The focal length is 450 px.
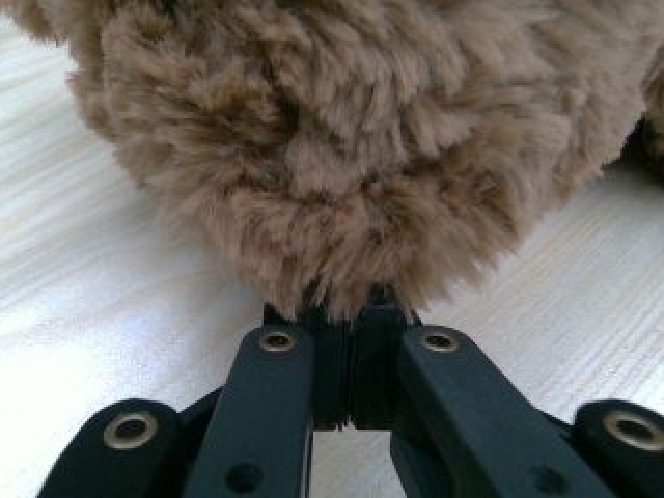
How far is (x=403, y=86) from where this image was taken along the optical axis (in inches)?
2.58

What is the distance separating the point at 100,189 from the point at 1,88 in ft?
0.273

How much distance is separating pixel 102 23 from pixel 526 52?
0.209ft

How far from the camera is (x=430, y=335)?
3.08 inches

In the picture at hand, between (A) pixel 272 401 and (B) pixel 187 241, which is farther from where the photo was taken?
(B) pixel 187 241

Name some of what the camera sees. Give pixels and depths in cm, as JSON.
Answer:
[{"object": "pale wooden tabletop", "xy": [9, 312], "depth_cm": 11.8}, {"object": "teddy bear", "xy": [341, 133], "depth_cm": 6.8}]

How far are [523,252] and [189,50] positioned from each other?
0.378 feet

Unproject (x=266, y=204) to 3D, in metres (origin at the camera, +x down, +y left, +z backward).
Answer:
(-0.007, 0.011, -0.074)

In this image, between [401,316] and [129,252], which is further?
[129,252]

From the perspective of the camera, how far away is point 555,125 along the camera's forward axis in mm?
73

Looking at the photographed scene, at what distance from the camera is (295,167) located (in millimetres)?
71

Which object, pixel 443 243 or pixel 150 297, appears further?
pixel 150 297

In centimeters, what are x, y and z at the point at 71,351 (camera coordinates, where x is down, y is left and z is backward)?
(2.7, 6.9, -11.3)

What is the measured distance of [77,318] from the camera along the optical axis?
0.119 m

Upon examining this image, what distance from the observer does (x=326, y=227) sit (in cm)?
7.5

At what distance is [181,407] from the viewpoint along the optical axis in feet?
0.351

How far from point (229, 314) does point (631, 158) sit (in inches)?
6.09

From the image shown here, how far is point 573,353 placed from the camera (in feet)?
0.409
